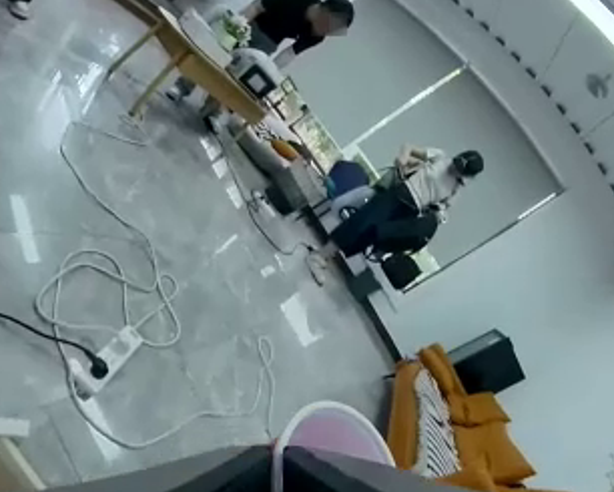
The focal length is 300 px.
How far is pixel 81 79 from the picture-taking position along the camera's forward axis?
1163 mm

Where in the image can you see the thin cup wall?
[324, 424]

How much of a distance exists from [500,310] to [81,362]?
3.43 metres

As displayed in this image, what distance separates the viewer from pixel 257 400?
90.6cm

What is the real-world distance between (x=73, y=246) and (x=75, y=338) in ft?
0.87

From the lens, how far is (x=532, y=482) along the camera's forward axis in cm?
110.0

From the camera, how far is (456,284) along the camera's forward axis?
308.1cm

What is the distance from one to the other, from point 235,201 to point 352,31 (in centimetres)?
332.4

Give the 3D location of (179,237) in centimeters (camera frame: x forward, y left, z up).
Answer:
(111.1, 48.4, 4.0)

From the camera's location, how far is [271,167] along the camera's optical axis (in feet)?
9.71

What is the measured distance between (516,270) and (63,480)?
143.14 inches

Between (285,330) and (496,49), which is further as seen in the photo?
(496,49)

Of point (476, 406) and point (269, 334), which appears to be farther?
point (476, 406)

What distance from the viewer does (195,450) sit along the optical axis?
596 millimetres

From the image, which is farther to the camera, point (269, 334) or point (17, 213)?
point (269, 334)

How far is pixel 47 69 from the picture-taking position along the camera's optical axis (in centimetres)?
97.3

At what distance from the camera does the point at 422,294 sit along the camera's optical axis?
3188 mm

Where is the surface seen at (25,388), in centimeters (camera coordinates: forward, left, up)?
(37.0, 49.8, -23.5)
